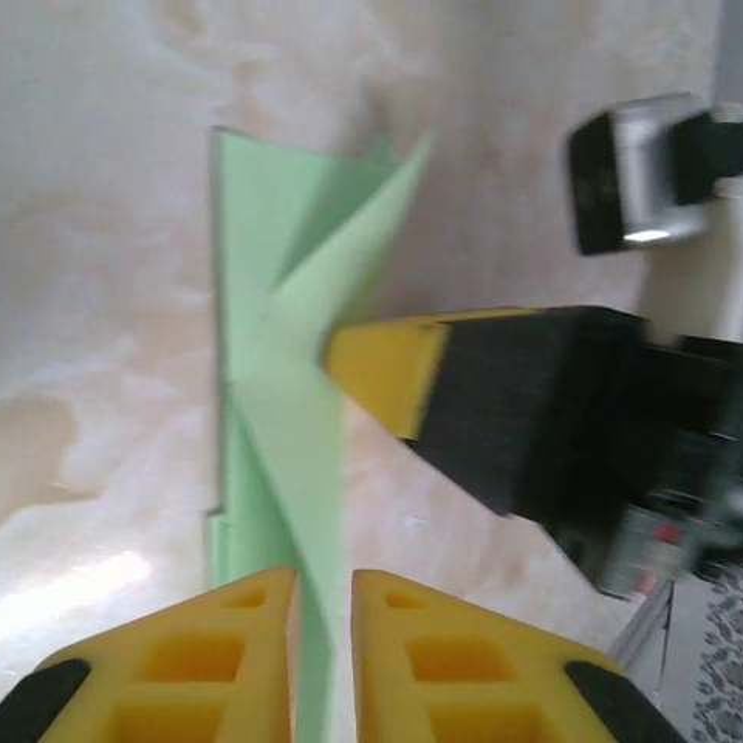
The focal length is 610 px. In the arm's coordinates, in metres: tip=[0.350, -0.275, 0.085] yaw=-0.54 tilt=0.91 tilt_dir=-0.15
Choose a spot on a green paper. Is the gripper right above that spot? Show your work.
Green paper: pixel (279, 420)
Going straight down, the gripper lands at: (93, 496)
Offset right in the image ≈ 0.058 m
Offset up in the image ≈ 0.009 m
Image right, in the arm's axes = (cos(yaw), sin(yaw)) = (cos(-0.54), sin(-0.54)) = (0.858, -0.514)
Image up, in the arm's axes = (-sin(yaw), cos(yaw)) = (0.514, 0.858)
Move = offset right × image right + offset up × image up = 0.058 × (0.858, -0.514) + 0.009 × (0.514, 0.858) = (0.054, -0.022) m
Goal = tip + move = (0.350, -0.275) + (0.054, -0.022) = (0.404, -0.297) m
Length of the move = √(0.054² + (-0.022)²) = 0.058 m
Lined up (within 0.02 m)? 0.058 ≥ 0.02, so no
